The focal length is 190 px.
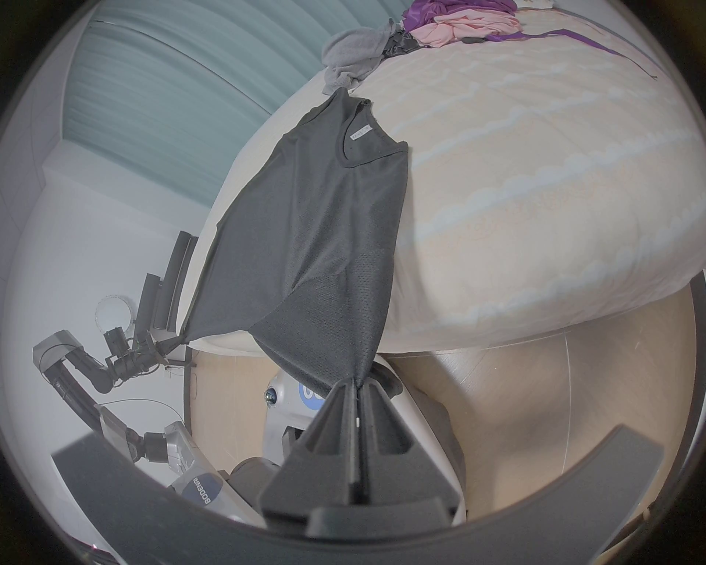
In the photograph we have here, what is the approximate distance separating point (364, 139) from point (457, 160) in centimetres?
13.1

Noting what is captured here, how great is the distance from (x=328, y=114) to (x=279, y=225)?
0.251 m

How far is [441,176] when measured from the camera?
0.137 meters

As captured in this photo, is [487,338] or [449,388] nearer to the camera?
[487,338]

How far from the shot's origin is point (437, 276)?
0.125 metres

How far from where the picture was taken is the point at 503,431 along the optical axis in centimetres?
30.3

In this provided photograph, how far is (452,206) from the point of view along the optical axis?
125 mm

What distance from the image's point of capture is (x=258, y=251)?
285mm

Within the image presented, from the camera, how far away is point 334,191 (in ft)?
0.652

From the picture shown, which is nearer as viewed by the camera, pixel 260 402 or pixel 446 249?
pixel 446 249

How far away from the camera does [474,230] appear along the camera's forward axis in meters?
0.112

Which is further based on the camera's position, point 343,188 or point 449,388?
point 449,388

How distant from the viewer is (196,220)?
1.993 meters

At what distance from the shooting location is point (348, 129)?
0.767ft

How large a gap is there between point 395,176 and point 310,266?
0.119 meters

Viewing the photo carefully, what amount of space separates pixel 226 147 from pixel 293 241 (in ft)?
7.000

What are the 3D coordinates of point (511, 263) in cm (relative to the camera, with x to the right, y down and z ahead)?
(10.0, -1.2, 9.9)

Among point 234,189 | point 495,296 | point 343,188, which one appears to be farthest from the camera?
point 234,189

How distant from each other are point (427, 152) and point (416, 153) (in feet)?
0.041

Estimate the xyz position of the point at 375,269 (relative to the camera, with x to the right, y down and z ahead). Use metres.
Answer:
(0.015, -0.008, 0.124)

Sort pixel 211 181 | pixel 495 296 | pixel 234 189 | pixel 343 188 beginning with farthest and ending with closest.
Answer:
1. pixel 211 181
2. pixel 234 189
3. pixel 343 188
4. pixel 495 296

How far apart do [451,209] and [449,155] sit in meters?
0.061

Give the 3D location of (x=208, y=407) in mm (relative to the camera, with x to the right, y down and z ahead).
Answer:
(-1342, 1159, 1312)
